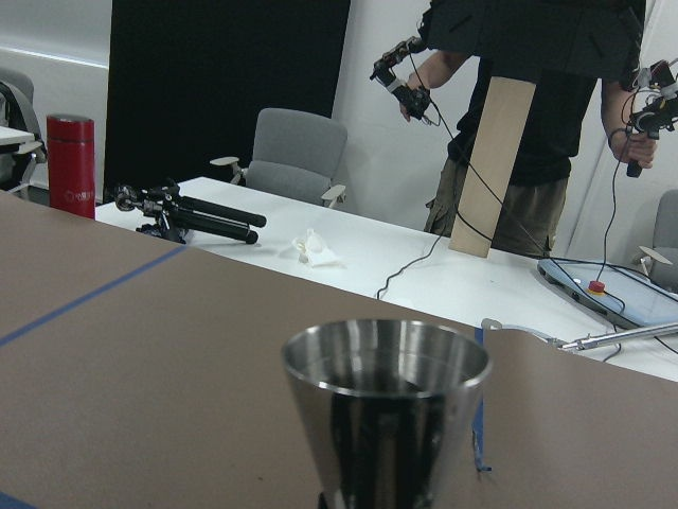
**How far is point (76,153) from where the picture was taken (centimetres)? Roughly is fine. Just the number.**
73

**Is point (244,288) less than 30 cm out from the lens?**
No

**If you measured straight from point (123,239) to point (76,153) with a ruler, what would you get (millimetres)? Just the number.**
177

